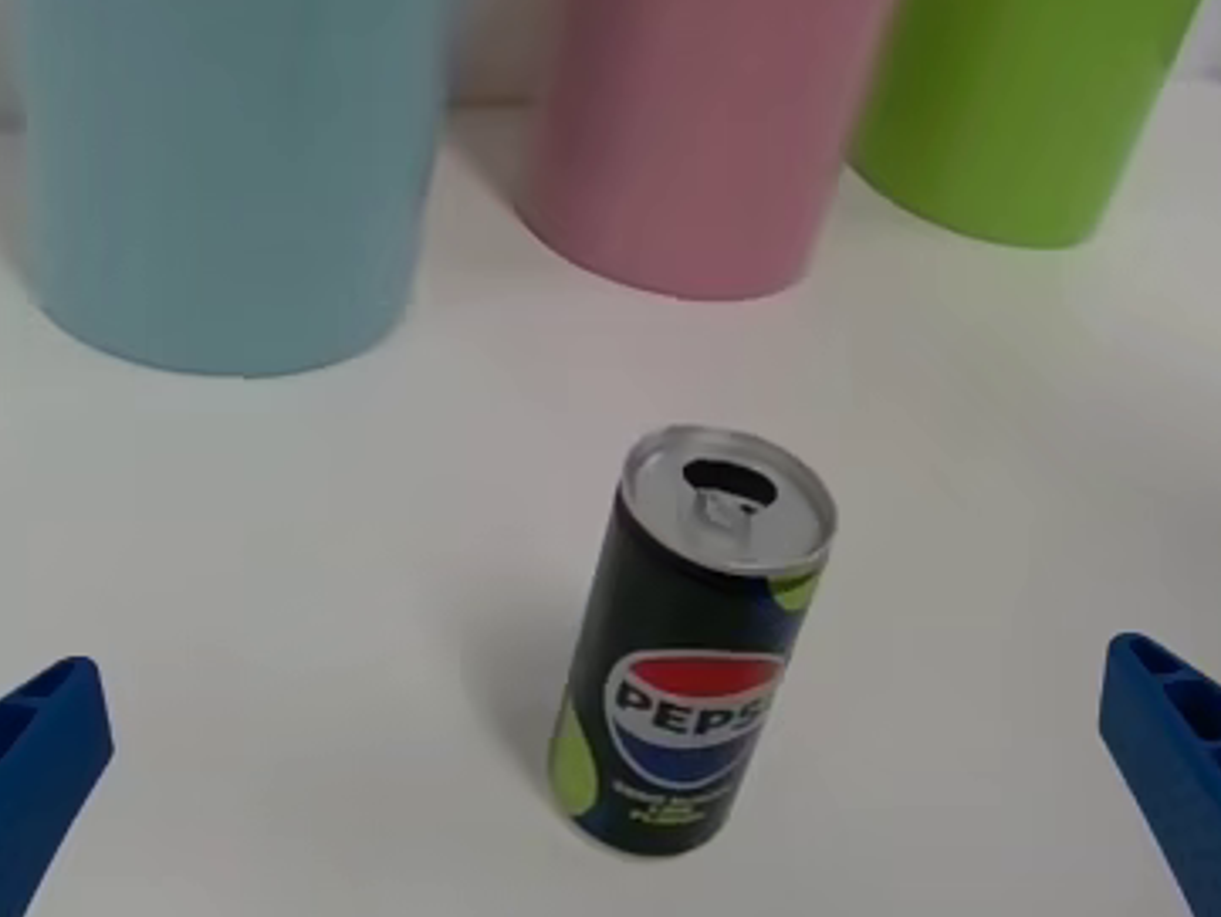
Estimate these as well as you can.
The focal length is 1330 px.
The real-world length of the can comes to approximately 11 cm.
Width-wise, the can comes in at 5 cm.
